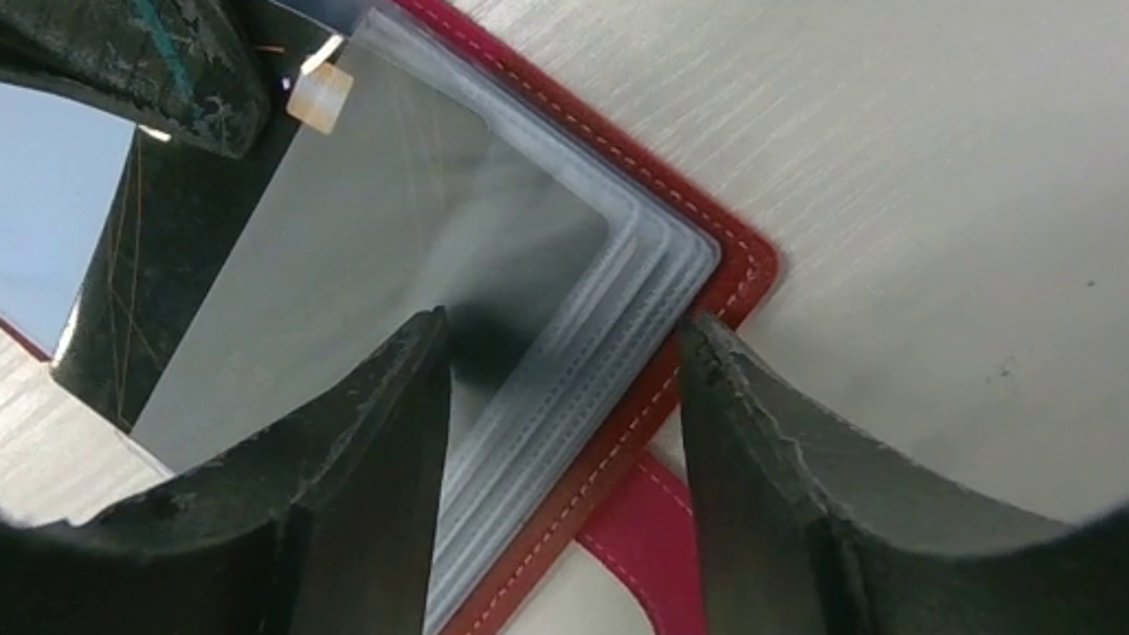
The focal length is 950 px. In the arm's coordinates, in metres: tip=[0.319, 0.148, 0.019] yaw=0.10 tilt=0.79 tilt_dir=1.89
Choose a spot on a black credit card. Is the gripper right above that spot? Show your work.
Black credit card: at (165, 282)
Spot straight below the gripper: (562, 327)
Error right in the picture ~ -0.071 m
Error up in the picture ~ 0.004 m
Picture right, in the arm's axes = (cos(yaw), sin(yaw)) = (cos(0.10), sin(0.10)) = (0.995, 0.100)
Picture up, in the arm's axes = (-sin(yaw), cos(yaw)) = (-0.100, 0.995)
Move = error right * picture right + error up * picture up = -0.071 * (0.995, 0.100) + 0.004 * (-0.100, 0.995) = (-0.071, -0.003) m
New position = tip + move = (0.319, 0.148) + (-0.071, -0.003) = (0.248, 0.145) m
Length of the move = sqrt((-0.071)**2 + (-0.003)**2) = 0.071 m
Lined up (within 0.02 m)? 0.071 >= 0.02, so no
